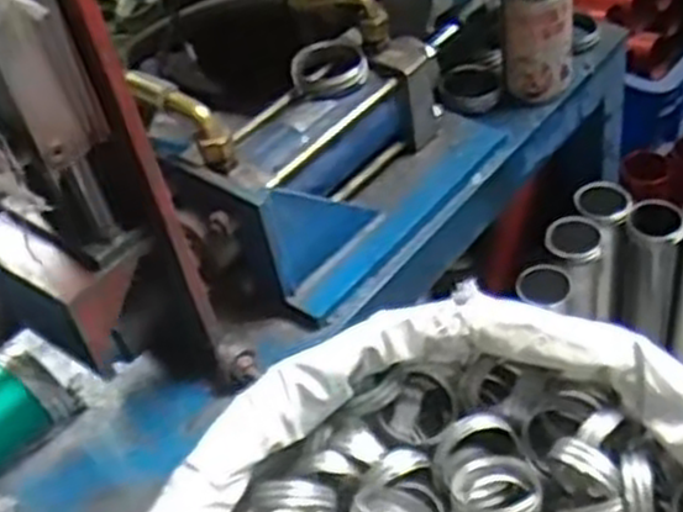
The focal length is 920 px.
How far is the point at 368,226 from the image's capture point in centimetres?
72.1

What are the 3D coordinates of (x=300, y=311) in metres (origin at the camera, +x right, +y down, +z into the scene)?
(-0.029, 0.040, 0.674)

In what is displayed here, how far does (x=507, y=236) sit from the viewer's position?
1.074 metres

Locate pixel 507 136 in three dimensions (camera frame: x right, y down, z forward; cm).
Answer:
(14.0, -10.1, 77.0)

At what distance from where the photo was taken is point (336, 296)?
68.2cm

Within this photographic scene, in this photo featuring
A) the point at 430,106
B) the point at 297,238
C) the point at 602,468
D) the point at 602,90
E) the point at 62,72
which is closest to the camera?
the point at 62,72

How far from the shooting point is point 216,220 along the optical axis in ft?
2.077

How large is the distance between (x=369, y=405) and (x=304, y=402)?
0.049 metres

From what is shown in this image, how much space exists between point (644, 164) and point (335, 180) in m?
0.425

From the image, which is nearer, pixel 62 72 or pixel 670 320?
pixel 62 72

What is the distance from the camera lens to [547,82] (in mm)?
799

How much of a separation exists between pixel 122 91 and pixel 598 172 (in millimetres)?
609

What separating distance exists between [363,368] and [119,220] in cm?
18.2

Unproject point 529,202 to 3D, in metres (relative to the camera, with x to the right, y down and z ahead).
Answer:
(0.213, -0.060, 1.033)

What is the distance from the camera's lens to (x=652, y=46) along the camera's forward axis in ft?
3.312

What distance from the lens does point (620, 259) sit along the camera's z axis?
0.917 metres

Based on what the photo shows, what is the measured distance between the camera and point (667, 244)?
885 millimetres

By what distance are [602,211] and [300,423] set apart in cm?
48.6

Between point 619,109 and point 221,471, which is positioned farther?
point 619,109

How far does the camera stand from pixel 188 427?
62.5cm

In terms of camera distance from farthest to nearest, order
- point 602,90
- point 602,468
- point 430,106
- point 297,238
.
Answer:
point 602,90 → point 430,106 → point 297,238 → point 602,468

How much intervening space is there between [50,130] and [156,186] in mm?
70

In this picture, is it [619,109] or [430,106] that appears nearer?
[430,106]
